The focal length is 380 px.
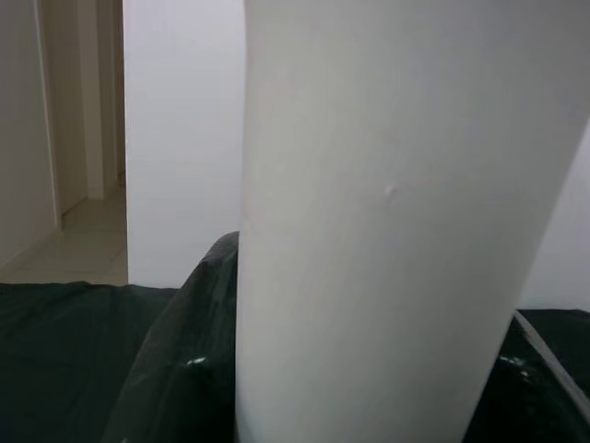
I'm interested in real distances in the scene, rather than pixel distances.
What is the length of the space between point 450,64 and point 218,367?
55 millimetres

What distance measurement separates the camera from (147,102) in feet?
1.709

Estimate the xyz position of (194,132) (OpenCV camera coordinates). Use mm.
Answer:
(-150, -127, 540)

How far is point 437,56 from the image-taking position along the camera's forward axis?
0.164 feet

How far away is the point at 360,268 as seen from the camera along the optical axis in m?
0.058

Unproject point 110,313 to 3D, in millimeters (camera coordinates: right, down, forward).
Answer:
(-274, 136, 539)

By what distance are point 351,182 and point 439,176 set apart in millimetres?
13

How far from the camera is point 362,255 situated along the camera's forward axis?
0.058 m

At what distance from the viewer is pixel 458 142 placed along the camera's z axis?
53 mm

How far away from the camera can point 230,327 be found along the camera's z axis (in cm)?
6.1

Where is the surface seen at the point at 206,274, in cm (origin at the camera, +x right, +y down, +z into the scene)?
(-1.7, 1.0, 6.9)

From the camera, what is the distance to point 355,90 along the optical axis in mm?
53

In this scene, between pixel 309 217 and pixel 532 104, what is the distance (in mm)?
36

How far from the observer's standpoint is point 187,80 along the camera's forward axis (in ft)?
1.690

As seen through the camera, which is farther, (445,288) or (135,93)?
(135,93)

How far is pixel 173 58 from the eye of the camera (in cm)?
50.6

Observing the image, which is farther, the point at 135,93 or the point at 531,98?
the point at 135,93

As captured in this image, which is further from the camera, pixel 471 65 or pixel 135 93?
pixel 135 93

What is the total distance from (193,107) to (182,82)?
3.6 cm

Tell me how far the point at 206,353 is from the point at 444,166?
0.045m

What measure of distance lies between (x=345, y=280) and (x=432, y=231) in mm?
15
